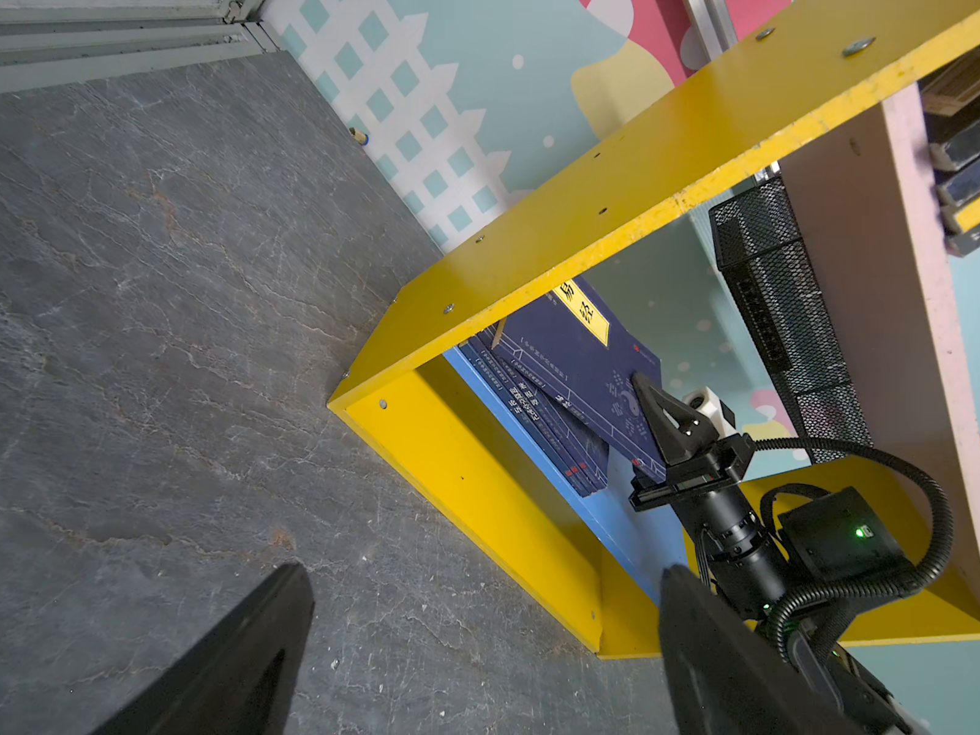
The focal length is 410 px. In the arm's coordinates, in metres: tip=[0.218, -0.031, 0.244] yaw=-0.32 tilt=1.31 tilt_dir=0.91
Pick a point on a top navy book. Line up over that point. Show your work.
Top navy book: pixel (580, 355)
Going straight down, the gripper lands at: (110, 663)
Offset right in the picture ≈ 0.183 m
Offset up in the picture ≈ 0.199 m
Picture right, in the arm's axes = (cos(yaw), sin(yaw)) = (cos(-0.32), sin(-0.32)) = (0.949, -0.315)
Picture up, in the arm's axes = (-sin(yaw), cos(yaw)) = (0.315, 0.949)
Move = offset right × picture right + offset up × picture up = 0.183 × (0.949, -0.315) + 0.199 × (0.315, 0.949) = (0.236, 0.131) m
New position = tip + move = (0.218, -0.031) + (0.236, 0.131) = (0.454, 0.100) m
Distance to move = √(0.236² + 0.131²) = 0.270 m
Lined up before the move (within 0.02 m)? 0.270 ≥ 0.02, so no
